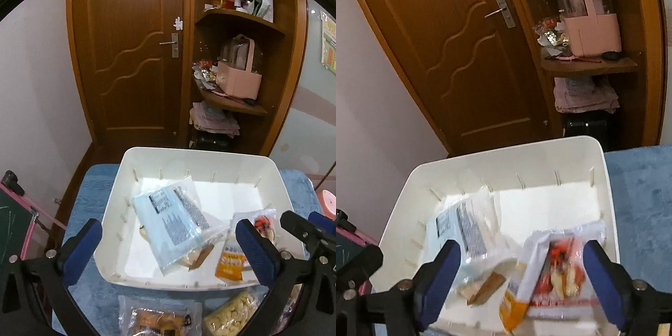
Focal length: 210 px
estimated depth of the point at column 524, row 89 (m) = 1.192
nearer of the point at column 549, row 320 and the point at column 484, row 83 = point at column 549, row 320
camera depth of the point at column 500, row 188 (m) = 0.348
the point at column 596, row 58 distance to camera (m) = 0.548
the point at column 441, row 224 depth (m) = 0.303
